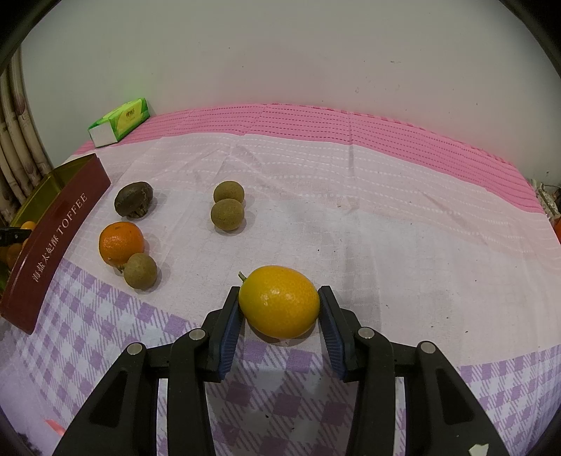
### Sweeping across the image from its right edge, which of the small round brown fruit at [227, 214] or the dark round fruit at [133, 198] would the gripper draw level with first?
the small round brown fruit

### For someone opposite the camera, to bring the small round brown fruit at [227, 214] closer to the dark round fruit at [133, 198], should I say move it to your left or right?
right

